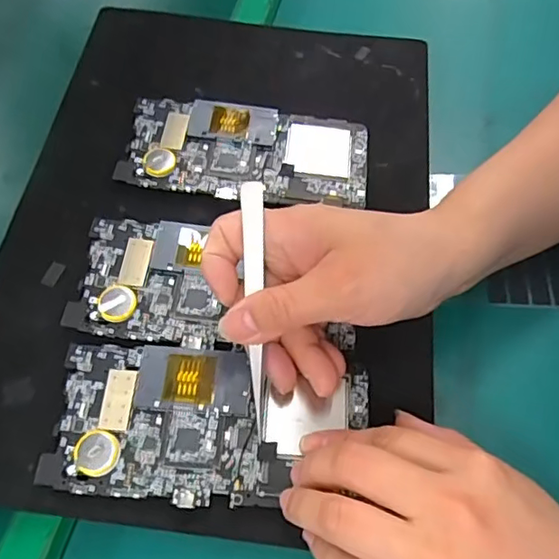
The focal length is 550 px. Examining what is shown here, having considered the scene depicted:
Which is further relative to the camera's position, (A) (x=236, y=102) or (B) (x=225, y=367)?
(A) (x=236, y=102)

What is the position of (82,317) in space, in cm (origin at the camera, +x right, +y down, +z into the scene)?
(-10.6, 2.0, 29.4)

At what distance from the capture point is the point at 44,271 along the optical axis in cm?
31.3

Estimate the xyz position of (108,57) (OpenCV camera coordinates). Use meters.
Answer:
(-0.120, -0.155, 0.375)

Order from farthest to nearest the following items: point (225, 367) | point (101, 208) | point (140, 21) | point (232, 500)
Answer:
point (140, 21)
point (101, 208)
point (225, 367)
point (232, 500)

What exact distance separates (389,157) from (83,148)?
20.0 centimetres

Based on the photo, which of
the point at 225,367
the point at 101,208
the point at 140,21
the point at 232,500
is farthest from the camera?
the point at 140,21

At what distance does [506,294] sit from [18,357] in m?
0.273

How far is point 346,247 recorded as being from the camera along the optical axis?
0.241 metres

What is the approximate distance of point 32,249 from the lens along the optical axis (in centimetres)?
31.7

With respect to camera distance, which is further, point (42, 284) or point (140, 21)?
point (140, 21)

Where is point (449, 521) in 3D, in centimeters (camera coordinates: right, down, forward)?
(6.1, 8.6, 19.9)

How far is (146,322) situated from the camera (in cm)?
29.6

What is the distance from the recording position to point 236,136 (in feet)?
1.158

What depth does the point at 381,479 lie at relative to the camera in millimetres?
215

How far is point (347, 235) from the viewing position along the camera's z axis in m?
0.243

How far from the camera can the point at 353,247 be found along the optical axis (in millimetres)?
241

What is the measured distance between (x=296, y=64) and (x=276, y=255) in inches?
7.80

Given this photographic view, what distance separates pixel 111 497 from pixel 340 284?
0.146 metres

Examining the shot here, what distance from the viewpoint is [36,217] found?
0.324 m

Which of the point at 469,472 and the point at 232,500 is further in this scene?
the point at 232,500

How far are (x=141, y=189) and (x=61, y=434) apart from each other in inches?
5.86

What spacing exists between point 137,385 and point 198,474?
54 mm
